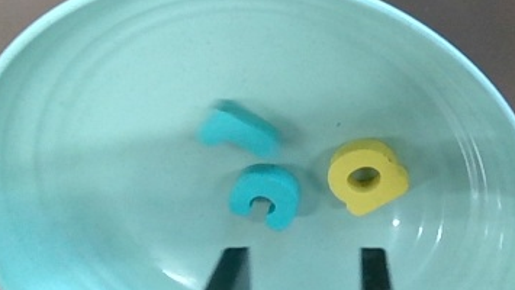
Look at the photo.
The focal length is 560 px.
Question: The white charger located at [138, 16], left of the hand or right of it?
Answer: white charger not found

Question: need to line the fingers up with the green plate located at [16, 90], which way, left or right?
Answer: left

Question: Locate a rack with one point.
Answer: not visible

